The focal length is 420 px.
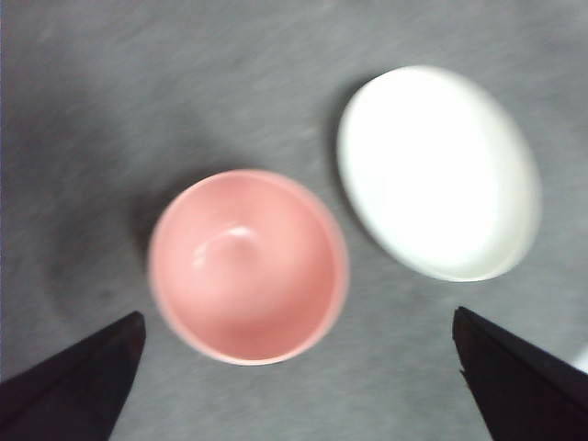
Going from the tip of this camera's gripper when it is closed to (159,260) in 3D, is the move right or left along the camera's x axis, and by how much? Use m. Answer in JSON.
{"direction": "left", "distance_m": 0.085}

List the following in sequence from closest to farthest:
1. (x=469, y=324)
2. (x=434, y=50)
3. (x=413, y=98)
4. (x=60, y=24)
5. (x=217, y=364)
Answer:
1. (x=469, y=324)
2. (x=217, y=364)
3. (x=60, y=24)
4. (x=413, y=98)
5. (x=434, y=50)

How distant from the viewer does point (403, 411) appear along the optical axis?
1.068ft

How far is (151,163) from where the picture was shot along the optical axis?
0.309 meters

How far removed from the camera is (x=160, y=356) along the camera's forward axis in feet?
0.914

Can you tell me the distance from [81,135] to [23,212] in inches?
2.57

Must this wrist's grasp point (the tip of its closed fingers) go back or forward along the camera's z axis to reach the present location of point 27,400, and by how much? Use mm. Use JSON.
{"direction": "back", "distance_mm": 46}

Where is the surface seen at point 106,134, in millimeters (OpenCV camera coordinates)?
(-140, -62, 302)

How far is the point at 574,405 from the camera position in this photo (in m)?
0.074

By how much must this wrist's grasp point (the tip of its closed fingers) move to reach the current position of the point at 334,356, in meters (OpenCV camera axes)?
(0.025, 0.074, 0.196)

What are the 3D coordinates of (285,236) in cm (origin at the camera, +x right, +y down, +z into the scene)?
(-1.2, 1.2, 31.7)

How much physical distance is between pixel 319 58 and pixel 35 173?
0.253 m

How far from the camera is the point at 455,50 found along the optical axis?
0.457 m

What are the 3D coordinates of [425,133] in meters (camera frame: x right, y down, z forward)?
(0.120, -0.084, 0.401)

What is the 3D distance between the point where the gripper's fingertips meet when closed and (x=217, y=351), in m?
0.143

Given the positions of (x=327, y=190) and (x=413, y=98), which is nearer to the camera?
(x=327, y=190)

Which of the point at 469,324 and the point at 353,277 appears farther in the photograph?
the point at 353,277

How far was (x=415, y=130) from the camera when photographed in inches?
15.68

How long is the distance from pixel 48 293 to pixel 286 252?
159 mm

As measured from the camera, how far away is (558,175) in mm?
460

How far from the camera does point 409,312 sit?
35.1 cm

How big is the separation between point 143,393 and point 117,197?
13.3 cm

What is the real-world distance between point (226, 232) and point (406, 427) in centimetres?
20.3

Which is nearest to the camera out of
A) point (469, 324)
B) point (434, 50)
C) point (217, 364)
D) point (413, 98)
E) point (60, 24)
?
point (469, 324)

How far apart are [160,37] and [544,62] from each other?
1.447 feet

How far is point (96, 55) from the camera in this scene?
1.036 feet

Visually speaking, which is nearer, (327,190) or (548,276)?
(327,190)
